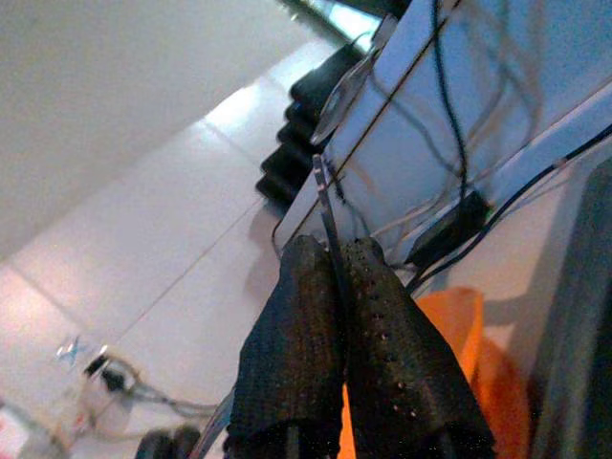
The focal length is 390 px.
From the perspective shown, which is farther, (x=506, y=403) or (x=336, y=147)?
(x=336, y=147)

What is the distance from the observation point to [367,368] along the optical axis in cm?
6.2

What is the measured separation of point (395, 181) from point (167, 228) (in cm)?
56.0

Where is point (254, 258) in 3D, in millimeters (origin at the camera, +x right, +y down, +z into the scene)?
(-120, 83, 909)

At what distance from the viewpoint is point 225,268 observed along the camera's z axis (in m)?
0.89

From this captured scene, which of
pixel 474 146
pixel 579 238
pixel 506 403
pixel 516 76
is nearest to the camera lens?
pixel 506 403

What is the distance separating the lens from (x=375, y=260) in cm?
8.1

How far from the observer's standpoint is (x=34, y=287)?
0.78m

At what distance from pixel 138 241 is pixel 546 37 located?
32.22 inches

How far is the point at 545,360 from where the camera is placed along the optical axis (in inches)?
9.57

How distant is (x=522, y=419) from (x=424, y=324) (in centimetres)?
19.2

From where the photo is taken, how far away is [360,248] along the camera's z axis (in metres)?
0.09

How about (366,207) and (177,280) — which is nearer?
(366,207)

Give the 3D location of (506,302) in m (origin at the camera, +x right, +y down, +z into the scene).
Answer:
(0.174, 0.069, 0.328)

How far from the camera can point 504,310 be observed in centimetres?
32.3

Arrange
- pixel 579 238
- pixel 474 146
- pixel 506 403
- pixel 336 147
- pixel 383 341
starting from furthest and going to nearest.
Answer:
1. pixel 336 147
2. pixel 474 146
3. pixel 579 238
4. pixel 506 403
5. pixel 383 341

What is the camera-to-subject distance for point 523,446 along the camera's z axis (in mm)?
193

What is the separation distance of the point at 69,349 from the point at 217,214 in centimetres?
41.2

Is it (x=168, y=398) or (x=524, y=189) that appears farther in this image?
(x=168, y=398)

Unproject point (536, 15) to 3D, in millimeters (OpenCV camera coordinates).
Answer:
(205, -184, 336)

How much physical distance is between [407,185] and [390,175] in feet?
0.10

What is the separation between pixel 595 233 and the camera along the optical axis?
288 millimetres

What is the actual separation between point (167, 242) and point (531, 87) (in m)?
0.76
